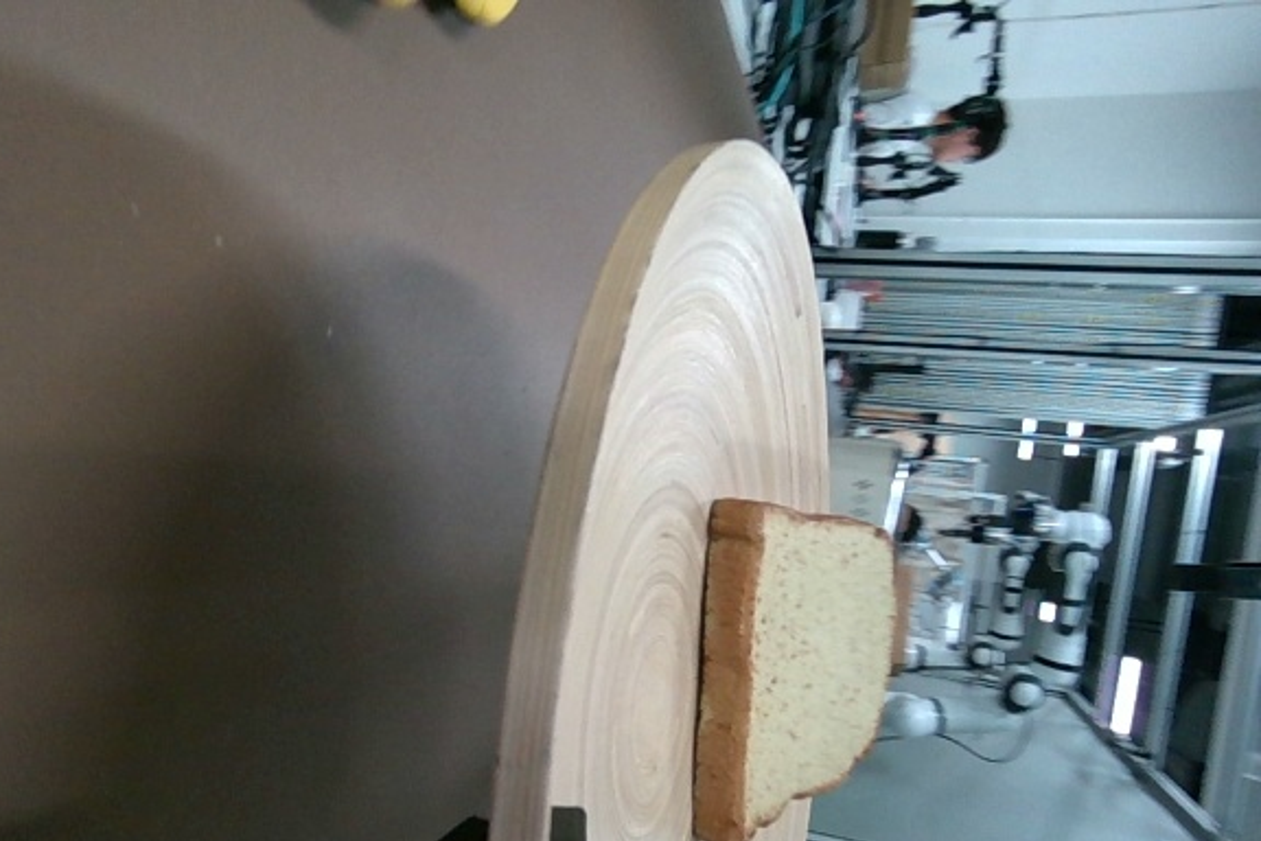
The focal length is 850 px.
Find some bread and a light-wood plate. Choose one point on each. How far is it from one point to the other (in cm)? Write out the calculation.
Bread: at (802, 592), depth ≈ 22.4 cm
Light-wood plate: at (695, 384), depth ≈ 20.7 cm
Difference across the image ≈ 6.0 cm
Depth difference = 22.4 − 20.7 = 1.7 cm
Total distance = √(difference across the image² + depth difference²) = √(6.0² + 1.7²) = 6.2 cm
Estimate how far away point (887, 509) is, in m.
0.78
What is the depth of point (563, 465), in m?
0.12
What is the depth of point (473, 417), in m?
0.34
